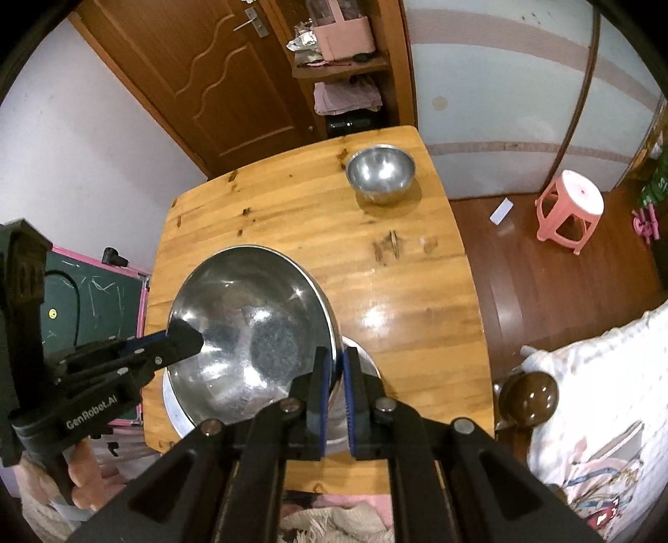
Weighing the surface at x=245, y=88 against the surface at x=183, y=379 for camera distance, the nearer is the surface at x=183, y=379.
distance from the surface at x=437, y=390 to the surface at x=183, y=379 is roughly 285 mm
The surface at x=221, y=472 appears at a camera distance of 55 mm.
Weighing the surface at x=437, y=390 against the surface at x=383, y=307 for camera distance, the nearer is the surface at x=437, y=390.
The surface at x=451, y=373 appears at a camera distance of 291 mm.
